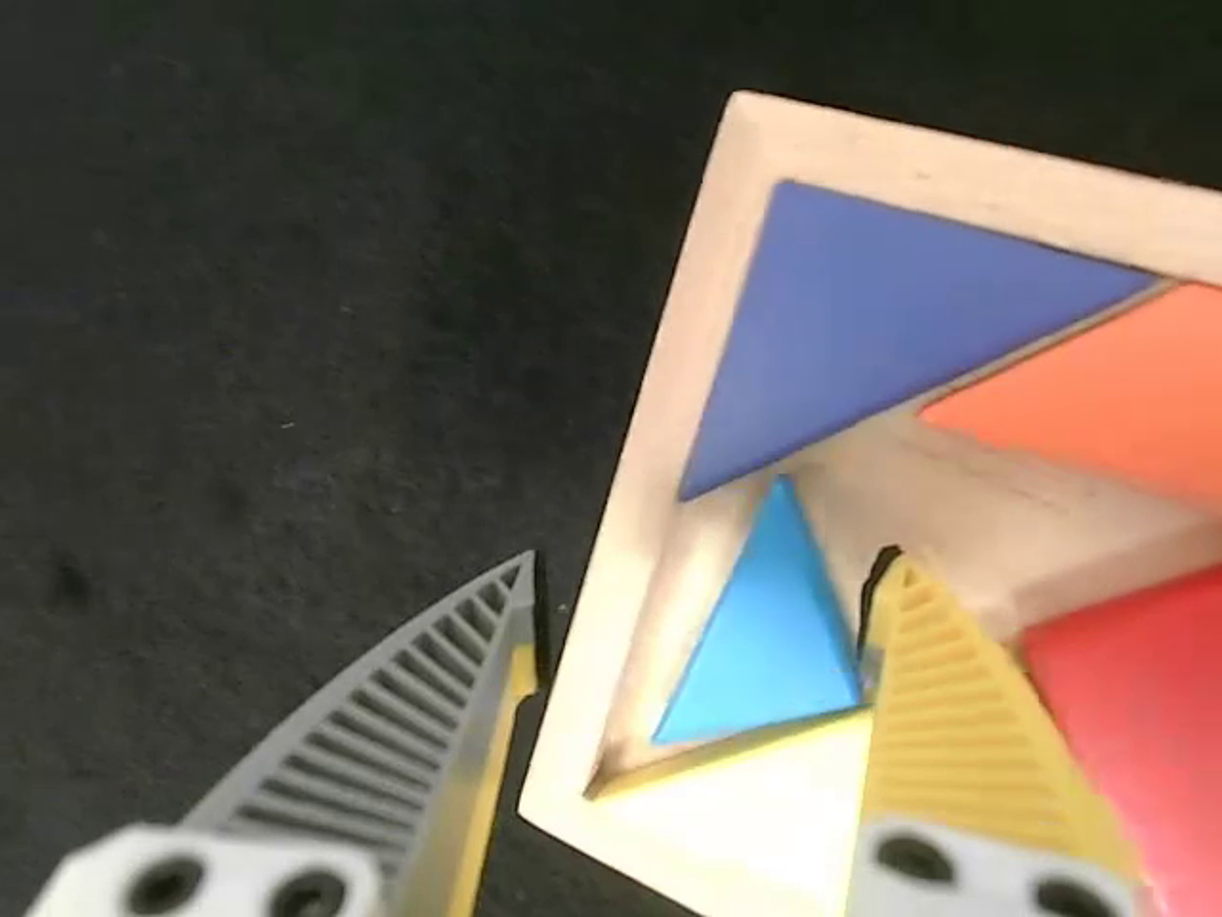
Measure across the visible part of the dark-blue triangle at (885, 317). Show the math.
Physical span ≈ 3.0 cm
Endpoints: (827, 190), (919, 392)
Apparent span = sqrt((919 - 827)^2 + (392 - 190)^2) = 222 px
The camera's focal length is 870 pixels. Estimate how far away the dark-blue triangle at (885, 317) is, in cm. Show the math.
Distance = focal length * physical span / apparent span = 870 * 3.0 / 222 = 11.8 cm
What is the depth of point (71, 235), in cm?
17.3
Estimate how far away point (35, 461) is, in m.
0.185
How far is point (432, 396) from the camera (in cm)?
14.8
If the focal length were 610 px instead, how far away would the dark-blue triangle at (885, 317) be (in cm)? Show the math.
Distance = focal length * physical span / apparent span = 610 * 3.0 / 222 = 8.2 cm
